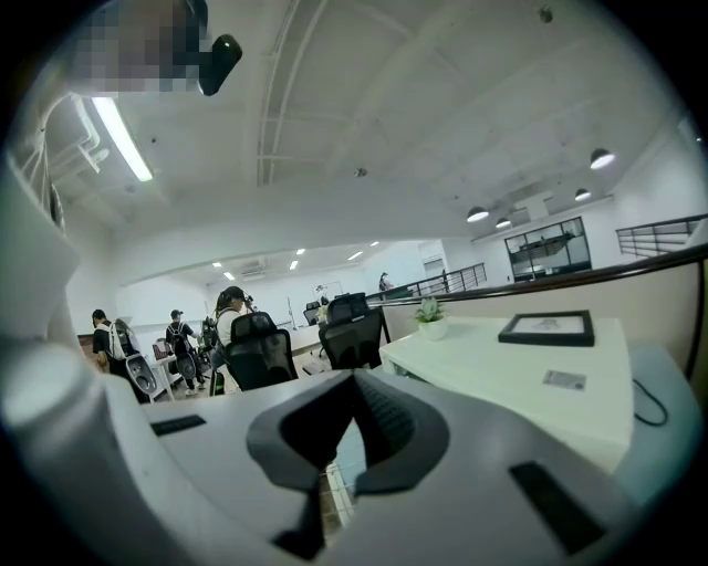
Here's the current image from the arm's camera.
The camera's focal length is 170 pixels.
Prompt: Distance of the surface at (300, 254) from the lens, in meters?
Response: 4.829

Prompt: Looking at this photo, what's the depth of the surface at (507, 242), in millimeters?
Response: 4569

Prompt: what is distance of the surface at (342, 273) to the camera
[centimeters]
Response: 515.4

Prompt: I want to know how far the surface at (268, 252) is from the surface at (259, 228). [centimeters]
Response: 43.8

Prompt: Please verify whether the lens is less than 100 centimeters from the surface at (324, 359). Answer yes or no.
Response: No.

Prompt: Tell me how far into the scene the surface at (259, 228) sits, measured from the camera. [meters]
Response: 2.438

